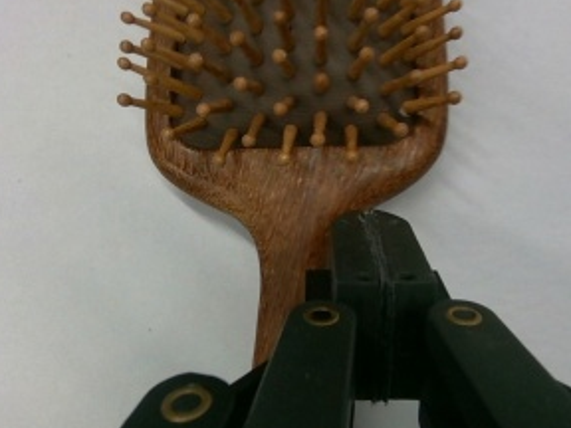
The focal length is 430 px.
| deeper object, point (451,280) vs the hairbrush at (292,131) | Point (451,280) |
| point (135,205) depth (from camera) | 0.13 meters |
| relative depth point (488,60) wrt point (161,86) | 0.03 meters |
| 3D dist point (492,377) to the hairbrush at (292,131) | 0.06 meters |
